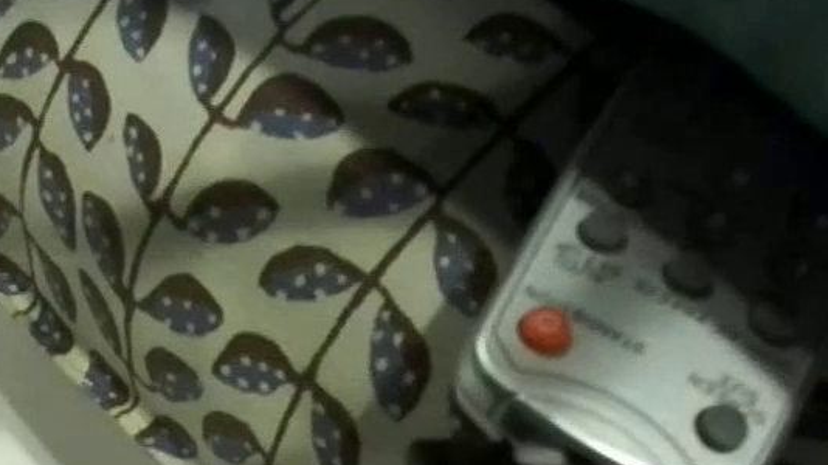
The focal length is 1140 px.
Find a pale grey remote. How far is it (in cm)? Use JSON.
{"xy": [669, 299], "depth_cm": 17.9}
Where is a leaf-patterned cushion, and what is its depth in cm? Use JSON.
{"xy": [220, 98], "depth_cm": 23.1}
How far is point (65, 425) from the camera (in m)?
0.33
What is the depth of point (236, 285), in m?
0.23
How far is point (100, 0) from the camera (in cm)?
24.6
